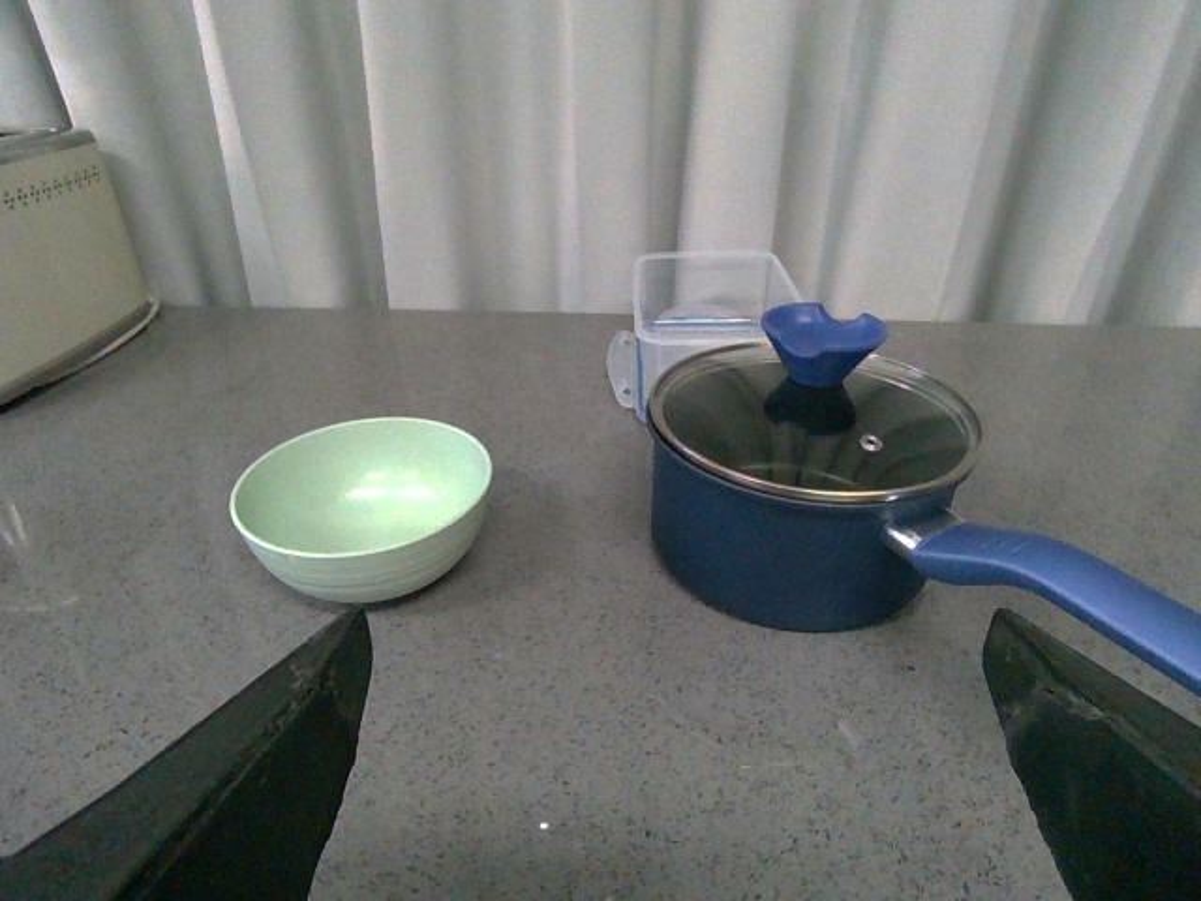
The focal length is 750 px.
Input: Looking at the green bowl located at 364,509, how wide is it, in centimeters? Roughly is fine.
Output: About 12 cm.
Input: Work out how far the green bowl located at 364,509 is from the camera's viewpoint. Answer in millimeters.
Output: I'd say 452 mm.
